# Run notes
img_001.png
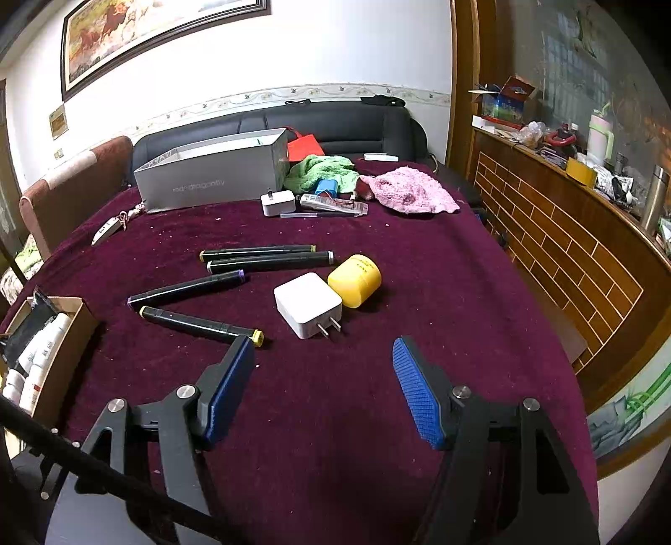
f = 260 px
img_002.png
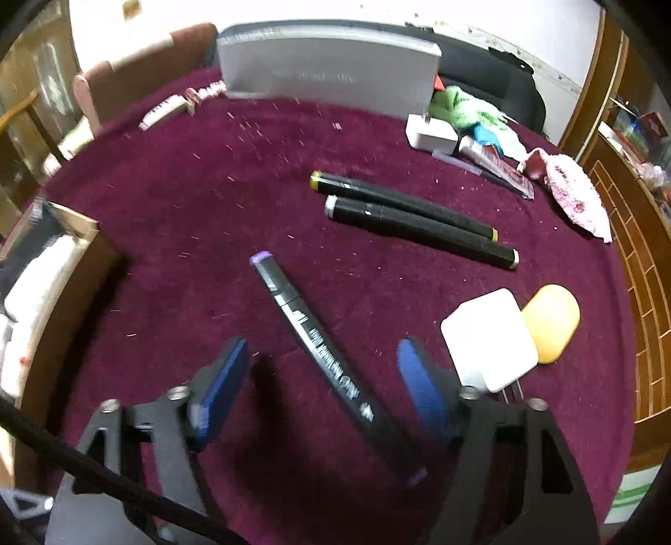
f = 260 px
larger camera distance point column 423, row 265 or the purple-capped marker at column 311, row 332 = point column 423, row 265
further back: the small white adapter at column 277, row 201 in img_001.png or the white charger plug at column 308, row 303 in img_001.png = small white adapter
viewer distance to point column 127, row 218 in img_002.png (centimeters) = 17.5
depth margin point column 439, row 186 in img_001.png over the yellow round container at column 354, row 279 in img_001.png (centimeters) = 16.0
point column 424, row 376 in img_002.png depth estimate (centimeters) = 8.3
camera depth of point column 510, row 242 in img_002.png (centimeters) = 16.9
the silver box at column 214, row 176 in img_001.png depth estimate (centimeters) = 38.2
